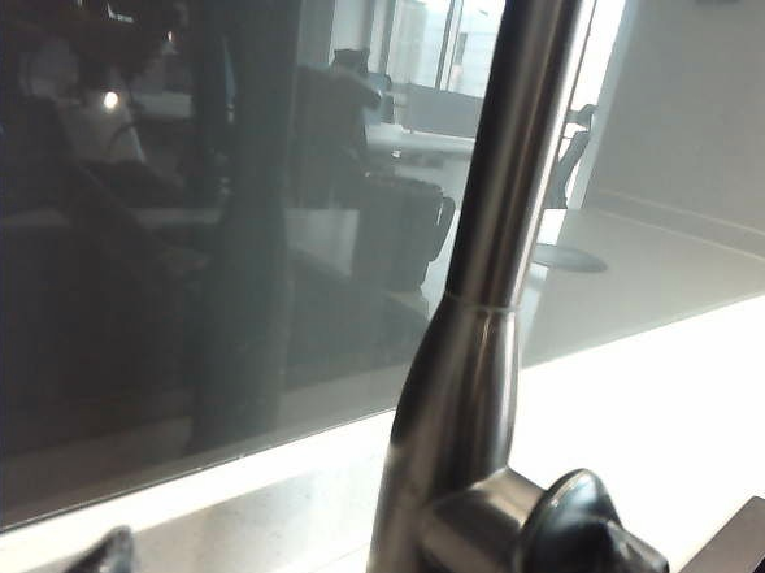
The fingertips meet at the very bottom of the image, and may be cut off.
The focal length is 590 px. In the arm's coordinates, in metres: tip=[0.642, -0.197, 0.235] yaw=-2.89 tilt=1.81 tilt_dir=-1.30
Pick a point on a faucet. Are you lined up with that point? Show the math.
Faucet: pixel (465, 529)
Going straight down, the gripper lands: below the picture
Gap right in the picture ≈ 0.026 m
Gap up in the picture ≈ 0.069 m
Picture right, in the arm's axes = (cos(yaw), sin(yaw)) = (cos(-2.89), sin(-2.89)) = (-0.969, -0.249)
Picture up, in the arm's axes = (-sin(yaw), cos(yaw)) = (0.249, -0.969)
Move = gap right · picture right + gap up · picture up = 0.026 · (-0.969, -0.249) + 0.069 · (0.249, -0.969) = (-0.008, -0.073) m
New position = tip + move = (0.642, -0.197) + (-0.008, -0.073) = (0.634, -0.270) m
Length of the move = √((-0.008)² + (-0.073)²) = 0.073 m
Lined up (within 0.02 m)? 0.073 ≥ 0.02, so no
